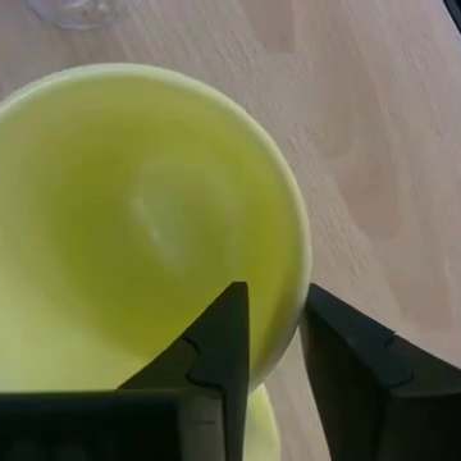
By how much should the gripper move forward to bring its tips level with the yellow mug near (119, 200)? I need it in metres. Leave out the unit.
0.033
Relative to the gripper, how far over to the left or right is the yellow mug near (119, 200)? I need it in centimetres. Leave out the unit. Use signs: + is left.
+5.1
